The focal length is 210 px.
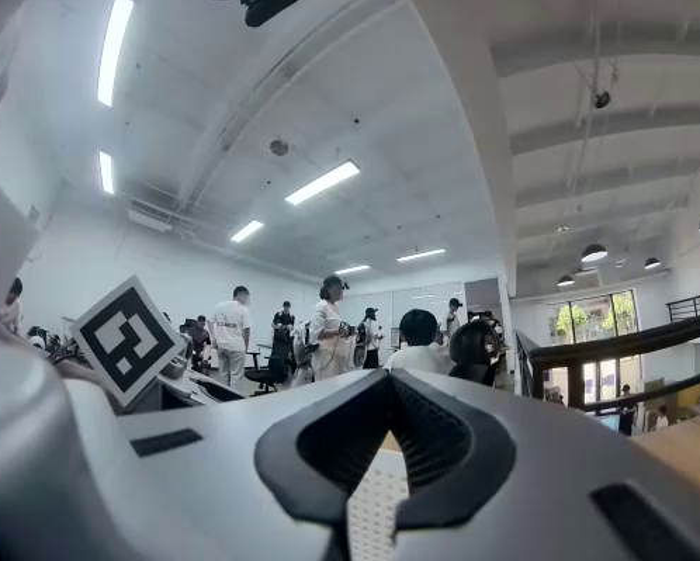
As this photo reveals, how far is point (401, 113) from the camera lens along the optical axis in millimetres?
2138

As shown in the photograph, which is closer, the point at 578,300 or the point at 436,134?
the point at 436,134

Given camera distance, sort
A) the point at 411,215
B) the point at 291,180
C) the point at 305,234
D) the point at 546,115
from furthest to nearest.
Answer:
the point at 305,234 → the point at 411,215 → the point at 291,180 → the point at 546,115

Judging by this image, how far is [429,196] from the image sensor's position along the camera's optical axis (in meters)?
3.71

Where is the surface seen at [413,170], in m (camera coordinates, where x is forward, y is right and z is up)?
(3.116, 1.014, 1.818)

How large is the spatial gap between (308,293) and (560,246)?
7.69m

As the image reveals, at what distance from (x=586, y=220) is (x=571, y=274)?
1906 mm

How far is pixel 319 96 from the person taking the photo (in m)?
2.01

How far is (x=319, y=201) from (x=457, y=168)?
8.840ft

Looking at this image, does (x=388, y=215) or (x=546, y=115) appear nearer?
(x=546, y=115)

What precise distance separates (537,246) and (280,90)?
6.69m

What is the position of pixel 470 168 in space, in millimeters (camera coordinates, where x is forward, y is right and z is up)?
(2835, 1927, 1857)

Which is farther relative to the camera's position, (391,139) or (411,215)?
(411,215)

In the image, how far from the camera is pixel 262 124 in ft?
7.48

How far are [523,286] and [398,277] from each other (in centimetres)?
390.6

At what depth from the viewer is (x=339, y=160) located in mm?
3070

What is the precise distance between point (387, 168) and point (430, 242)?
3203mm

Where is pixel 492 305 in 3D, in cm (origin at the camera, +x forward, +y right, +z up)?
(443.6, 343.5, -67.8)

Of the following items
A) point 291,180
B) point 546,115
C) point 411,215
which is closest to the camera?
point 546,115

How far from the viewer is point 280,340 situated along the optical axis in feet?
11.39

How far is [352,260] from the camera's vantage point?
22.445 feet

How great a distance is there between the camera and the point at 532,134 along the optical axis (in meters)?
1.93

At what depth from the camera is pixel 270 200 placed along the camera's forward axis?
13.769ft
